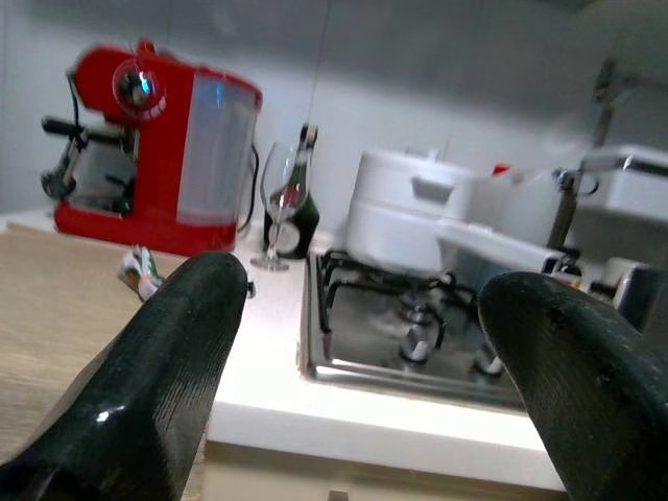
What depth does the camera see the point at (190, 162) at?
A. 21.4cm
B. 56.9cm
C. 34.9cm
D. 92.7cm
B
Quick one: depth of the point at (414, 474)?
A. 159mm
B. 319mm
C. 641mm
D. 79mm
B
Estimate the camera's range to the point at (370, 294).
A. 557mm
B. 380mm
A
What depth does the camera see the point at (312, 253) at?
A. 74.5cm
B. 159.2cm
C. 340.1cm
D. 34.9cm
A
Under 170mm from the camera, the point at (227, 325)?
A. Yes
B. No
A
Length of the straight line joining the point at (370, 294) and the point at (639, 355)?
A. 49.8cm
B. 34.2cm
A
